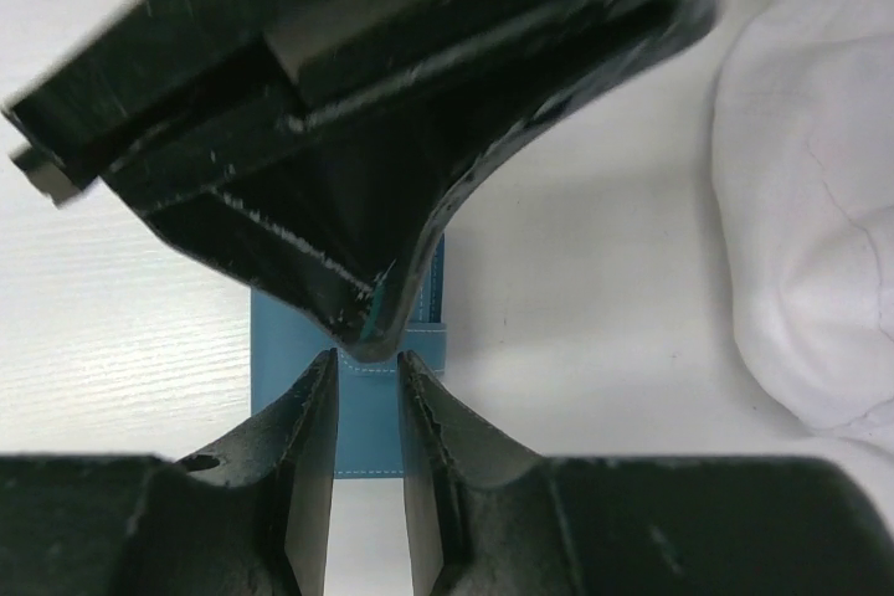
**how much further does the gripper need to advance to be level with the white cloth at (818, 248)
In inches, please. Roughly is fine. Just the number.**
3

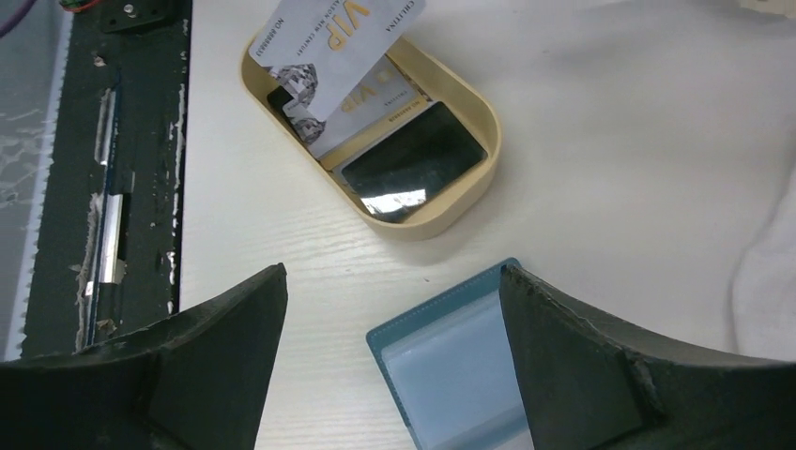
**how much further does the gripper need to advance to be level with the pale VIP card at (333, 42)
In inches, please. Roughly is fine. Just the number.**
5

